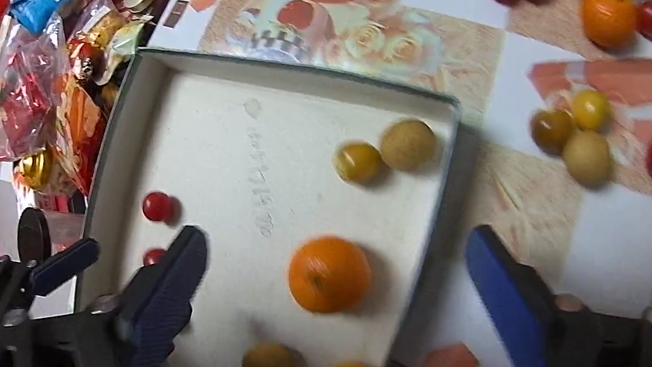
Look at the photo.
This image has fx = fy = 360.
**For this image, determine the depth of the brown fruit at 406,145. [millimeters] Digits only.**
159

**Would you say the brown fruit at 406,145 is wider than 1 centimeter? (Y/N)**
Y.

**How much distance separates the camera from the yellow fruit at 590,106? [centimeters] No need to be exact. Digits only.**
14

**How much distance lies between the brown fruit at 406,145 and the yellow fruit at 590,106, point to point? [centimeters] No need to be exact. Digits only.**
9

